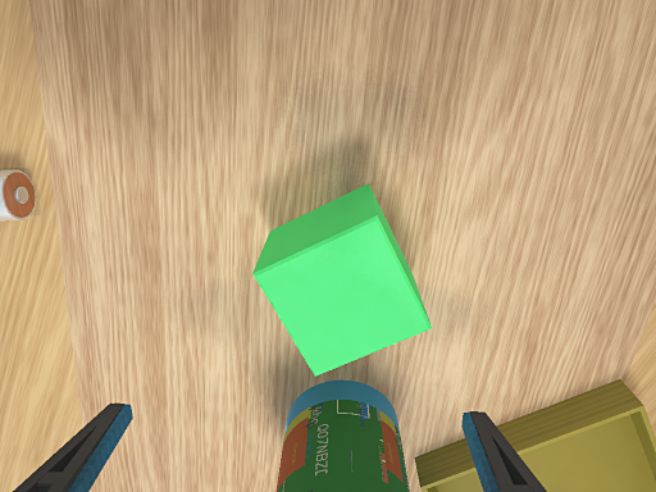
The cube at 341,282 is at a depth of 165 mm.
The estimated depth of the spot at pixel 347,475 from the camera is 182 mm.
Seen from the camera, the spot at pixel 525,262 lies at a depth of 212 mm.
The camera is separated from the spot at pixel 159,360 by 236 mm.
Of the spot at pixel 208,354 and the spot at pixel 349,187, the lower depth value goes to the spot at pixel 349,187.
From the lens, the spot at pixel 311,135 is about 194 mm away.
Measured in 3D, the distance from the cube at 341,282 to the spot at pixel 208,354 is 103 mm.
